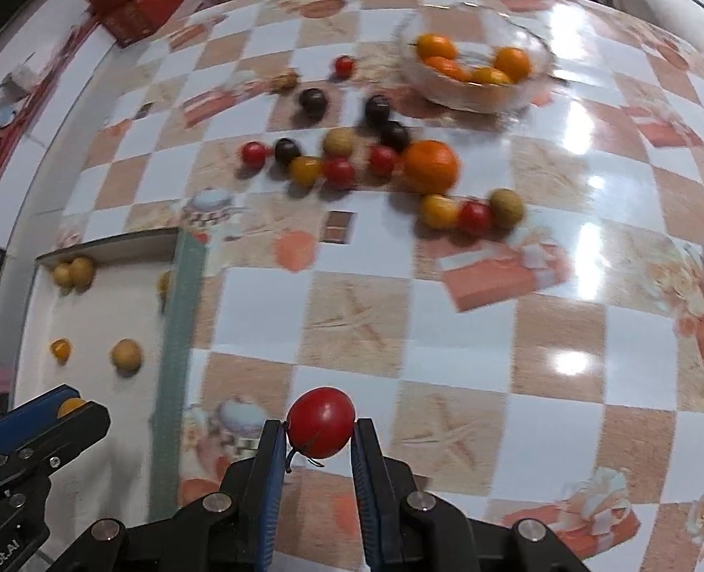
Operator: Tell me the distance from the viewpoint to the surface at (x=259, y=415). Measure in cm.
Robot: 22.3cm
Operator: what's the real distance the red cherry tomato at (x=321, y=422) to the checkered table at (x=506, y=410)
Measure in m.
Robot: 0.139m
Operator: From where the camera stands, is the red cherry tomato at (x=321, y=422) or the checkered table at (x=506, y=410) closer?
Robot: the red cherry tomato
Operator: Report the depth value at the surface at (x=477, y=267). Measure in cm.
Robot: 22.7cm
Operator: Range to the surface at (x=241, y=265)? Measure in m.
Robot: 0.262m
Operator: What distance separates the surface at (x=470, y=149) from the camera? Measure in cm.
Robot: 25.7cm
